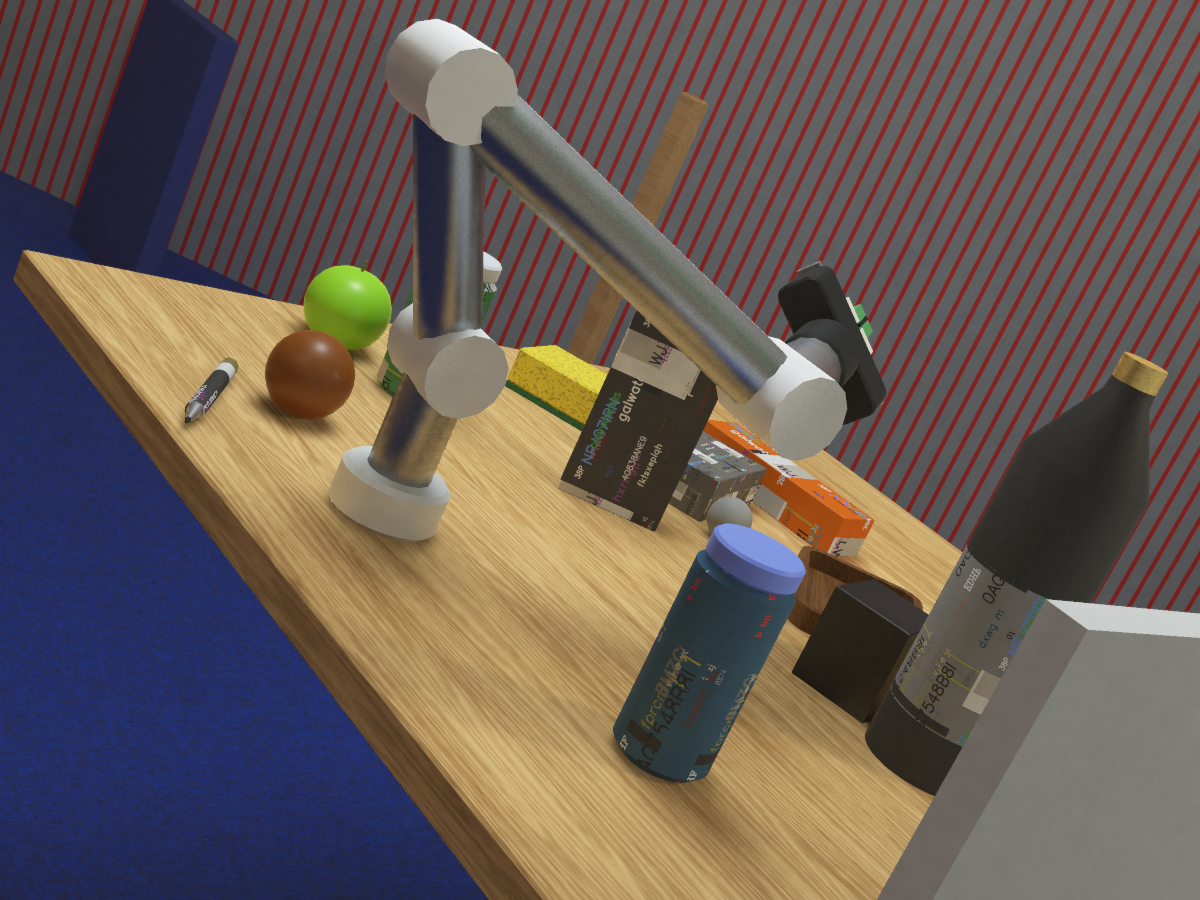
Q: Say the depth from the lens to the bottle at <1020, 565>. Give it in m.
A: 1.04
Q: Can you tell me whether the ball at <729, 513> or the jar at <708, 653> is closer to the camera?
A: jar
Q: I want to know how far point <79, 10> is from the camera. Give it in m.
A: 3.88
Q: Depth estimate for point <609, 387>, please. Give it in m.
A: 1.30
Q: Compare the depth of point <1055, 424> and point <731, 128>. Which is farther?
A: point <731, 128>
